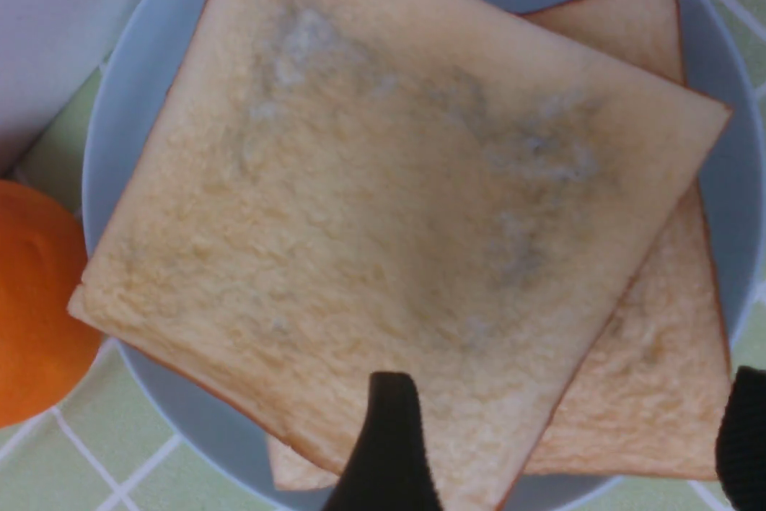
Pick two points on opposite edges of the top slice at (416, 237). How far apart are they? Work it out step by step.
Actual size ≈ 10.6 cm
Edge pixels: (159, 119), (603, 323)
Apparent size = sqrt((603 - 159)^2 + (323 - 119)^2) = 489 px
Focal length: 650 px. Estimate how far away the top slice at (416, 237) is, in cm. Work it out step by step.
Depth = focal length * actual size / apparent size = 650 * 10.6 / 489 = 14.1 cm
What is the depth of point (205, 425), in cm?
19.6
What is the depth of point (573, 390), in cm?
14.6
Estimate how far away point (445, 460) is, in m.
0.14
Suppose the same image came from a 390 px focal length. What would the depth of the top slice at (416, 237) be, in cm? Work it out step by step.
Depth = focal length * actual size / apparent size = 390 * 10.6 / 489 = 8.5 cm
